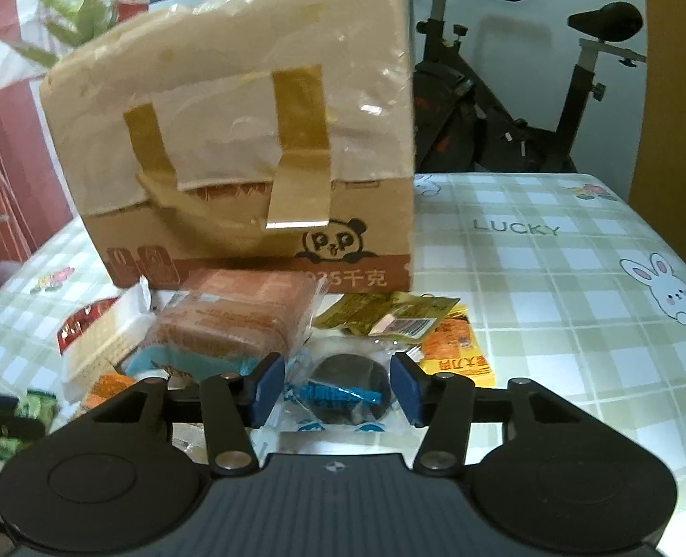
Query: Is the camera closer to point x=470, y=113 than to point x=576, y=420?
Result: No
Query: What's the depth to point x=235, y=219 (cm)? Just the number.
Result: 22.9
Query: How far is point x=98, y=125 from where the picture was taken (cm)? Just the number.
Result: 19.0
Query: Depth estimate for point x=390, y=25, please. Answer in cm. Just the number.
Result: 14.3
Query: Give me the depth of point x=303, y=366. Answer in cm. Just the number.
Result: 17.8
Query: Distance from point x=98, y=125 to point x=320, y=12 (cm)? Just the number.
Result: 17.6
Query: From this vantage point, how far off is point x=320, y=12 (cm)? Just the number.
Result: 14.0
